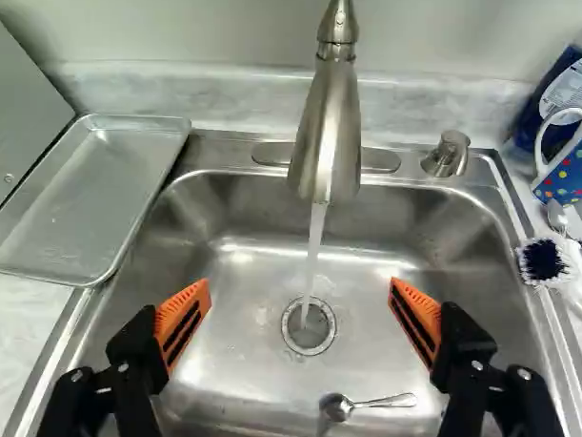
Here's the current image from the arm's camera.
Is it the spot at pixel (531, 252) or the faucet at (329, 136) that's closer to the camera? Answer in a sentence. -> Weighing the spot at pixel (531, 252) against the faucet at (329, 136) for camera distance, the nearer is the faucet at (329, 136).
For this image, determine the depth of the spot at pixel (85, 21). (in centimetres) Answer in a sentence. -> In this image, the depth of the spot at pixel (85, 21) is roughly 36.6 cm.
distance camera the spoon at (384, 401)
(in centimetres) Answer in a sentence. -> The distance from the camera to the spoon at (384, 401) is 37.5 cm.
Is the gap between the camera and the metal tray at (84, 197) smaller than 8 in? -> nope
